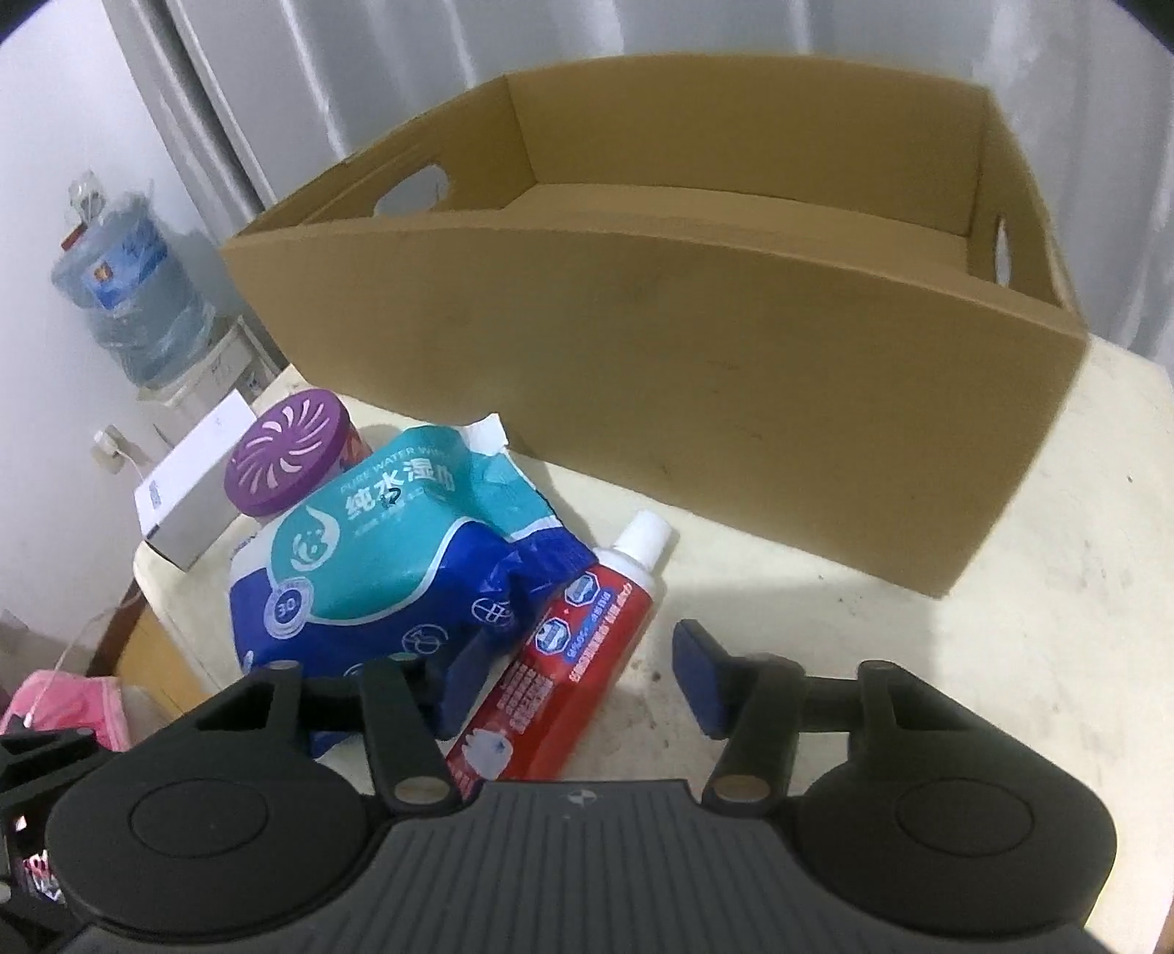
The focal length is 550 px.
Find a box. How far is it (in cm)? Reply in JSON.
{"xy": [719, 286], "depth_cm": 11.6}
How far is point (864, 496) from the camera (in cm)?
14.4
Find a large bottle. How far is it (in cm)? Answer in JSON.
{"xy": [140, 279], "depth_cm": 69.7}
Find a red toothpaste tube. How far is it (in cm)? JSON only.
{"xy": [527, 726], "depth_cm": 15.4}
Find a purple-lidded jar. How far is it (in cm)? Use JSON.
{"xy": [303, 442], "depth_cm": 21.3}
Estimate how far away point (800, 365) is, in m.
0.12
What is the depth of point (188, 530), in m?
0.25
